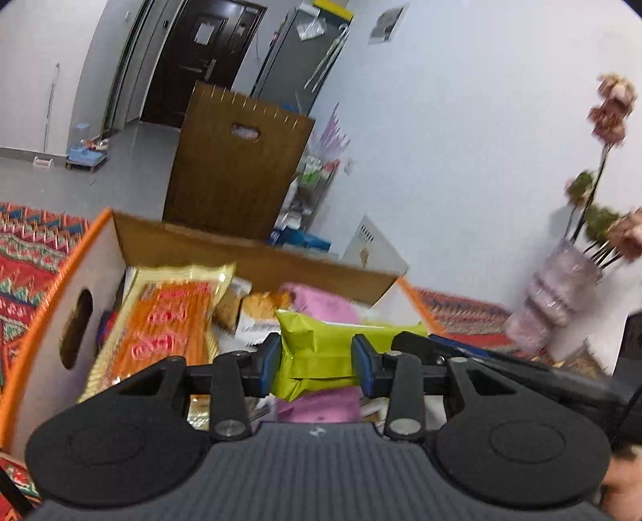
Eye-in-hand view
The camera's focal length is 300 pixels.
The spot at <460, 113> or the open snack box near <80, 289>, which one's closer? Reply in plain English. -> The open snack box near <80, 289>, I think.
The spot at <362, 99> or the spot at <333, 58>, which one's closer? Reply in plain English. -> The spot at <362, 99>, I think.
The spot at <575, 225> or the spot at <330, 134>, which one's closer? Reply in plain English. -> The spot at <575, 225>, I think.
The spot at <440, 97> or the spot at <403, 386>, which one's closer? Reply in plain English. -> The spot at <403, 386>, I think.
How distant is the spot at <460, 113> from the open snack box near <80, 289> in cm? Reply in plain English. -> Looks like 119.9 cm.
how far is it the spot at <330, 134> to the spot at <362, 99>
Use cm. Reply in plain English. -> My estimate is 37.2 cm.
